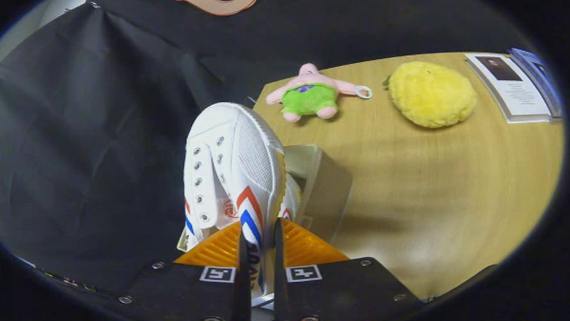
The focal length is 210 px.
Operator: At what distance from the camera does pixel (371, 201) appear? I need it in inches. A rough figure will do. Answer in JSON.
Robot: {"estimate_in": 14}
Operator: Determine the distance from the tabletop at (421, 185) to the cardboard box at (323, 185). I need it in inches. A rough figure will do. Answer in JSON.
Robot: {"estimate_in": 7}
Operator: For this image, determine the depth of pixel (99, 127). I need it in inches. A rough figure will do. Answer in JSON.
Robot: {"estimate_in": 24}
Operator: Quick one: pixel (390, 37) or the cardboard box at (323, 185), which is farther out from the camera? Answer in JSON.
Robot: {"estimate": "pixel (390, 37)"}
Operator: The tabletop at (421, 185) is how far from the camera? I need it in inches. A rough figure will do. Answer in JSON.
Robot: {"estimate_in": 12}
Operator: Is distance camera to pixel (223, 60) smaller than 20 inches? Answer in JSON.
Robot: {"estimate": false}
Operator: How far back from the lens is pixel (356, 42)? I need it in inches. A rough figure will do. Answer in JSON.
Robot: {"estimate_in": 24}
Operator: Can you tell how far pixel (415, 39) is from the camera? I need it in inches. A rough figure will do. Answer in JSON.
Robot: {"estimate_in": 19}
